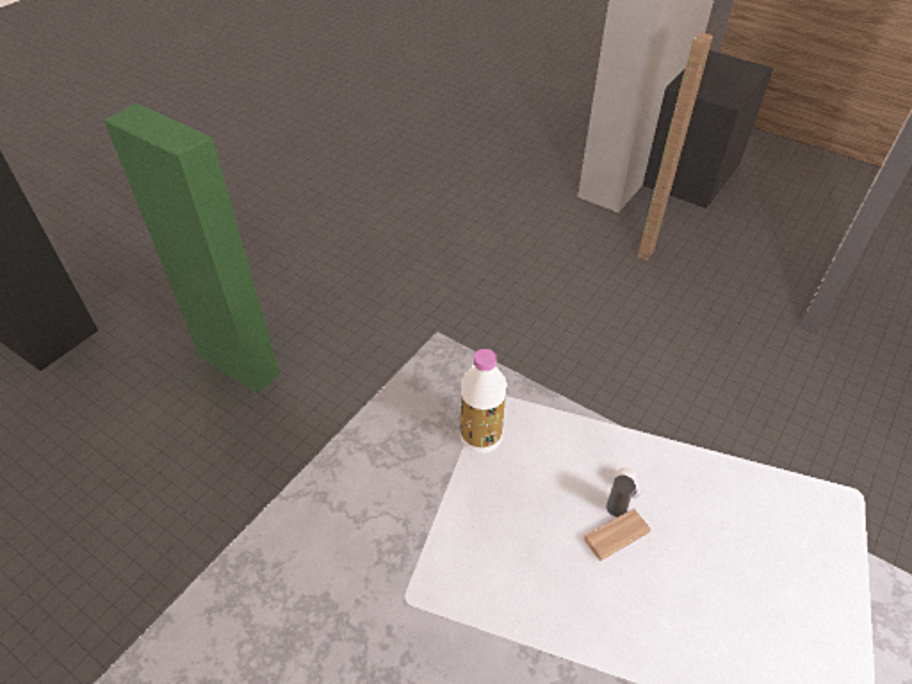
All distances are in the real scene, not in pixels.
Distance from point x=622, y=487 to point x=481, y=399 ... 0.23m
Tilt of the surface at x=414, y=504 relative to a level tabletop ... 0°
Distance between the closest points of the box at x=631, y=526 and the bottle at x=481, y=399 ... 0.19m
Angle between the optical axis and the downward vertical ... 42°
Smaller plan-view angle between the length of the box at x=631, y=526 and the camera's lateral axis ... 29°
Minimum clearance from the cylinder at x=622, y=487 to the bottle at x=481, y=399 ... 0.18m
